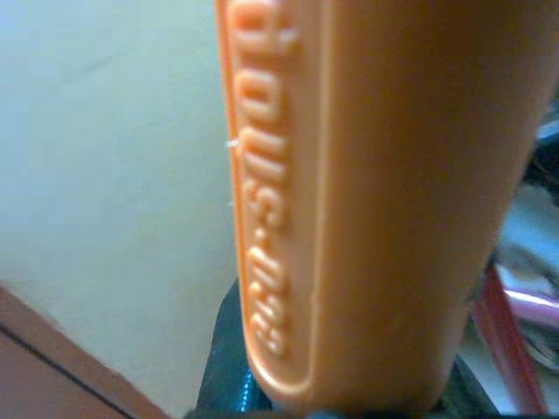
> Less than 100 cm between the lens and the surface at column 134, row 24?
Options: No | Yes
Yes
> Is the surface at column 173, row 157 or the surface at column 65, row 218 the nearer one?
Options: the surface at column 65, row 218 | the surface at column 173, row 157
the surface at column 65, row 218
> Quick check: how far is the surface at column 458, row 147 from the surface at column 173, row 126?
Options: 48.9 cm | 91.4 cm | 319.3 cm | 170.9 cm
48.9 cm
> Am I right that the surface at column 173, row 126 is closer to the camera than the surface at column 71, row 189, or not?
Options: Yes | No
No
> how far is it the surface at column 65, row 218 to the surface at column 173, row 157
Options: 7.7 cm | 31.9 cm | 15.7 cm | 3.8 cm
15.7 cm
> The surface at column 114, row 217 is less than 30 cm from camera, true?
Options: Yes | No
No
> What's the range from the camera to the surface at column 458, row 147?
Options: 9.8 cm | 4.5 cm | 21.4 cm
4.5 cm
